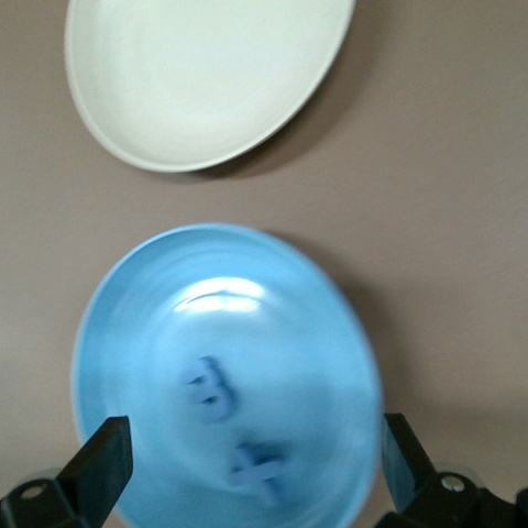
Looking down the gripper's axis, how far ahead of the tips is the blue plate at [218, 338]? Approx. 10.8 centimetres
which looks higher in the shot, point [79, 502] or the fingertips The fingertips
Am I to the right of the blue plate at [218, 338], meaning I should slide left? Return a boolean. True
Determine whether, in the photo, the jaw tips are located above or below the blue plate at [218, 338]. Below
